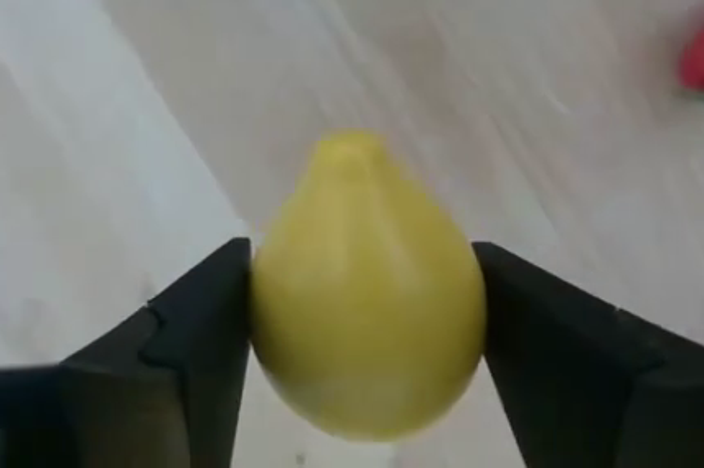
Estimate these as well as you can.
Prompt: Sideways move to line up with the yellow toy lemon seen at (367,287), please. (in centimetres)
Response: left 0.3 centimetres

